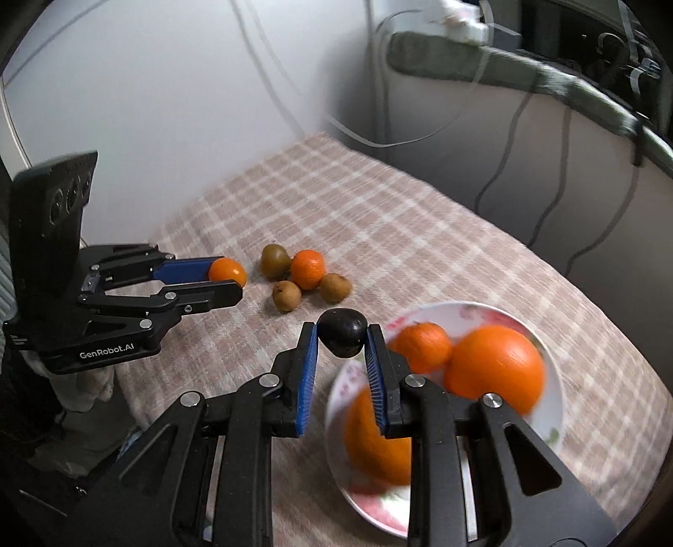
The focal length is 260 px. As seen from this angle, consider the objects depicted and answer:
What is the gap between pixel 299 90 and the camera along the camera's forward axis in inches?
14.75

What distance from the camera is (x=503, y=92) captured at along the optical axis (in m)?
0.251

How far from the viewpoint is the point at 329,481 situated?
139 millimetres

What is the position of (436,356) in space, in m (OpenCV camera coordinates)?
(0.060, 0.055, 0.143)

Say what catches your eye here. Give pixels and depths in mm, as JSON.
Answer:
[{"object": "oranges", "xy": [497, 367], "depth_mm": 122}, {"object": "dark kiwi", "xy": [343, 332], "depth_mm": 114}]

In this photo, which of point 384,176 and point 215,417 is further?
point 384,176

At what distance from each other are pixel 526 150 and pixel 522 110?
0.201 ft

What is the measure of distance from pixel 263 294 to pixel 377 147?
0.472m

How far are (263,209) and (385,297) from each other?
0.199 meters

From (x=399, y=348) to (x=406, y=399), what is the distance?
86mm

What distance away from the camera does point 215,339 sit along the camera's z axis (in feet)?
0.720

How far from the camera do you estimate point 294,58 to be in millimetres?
324

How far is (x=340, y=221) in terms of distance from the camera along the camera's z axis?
0.298 meters

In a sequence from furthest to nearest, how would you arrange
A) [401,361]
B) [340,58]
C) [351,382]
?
1. [340,58]
2. [351,382]
3. [401,361]

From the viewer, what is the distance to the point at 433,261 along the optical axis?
251 mm

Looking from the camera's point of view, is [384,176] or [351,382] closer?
[351,382]

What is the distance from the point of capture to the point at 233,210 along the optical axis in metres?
0.336

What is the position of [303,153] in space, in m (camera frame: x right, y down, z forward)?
(-0.057, -0.188, 0.406)
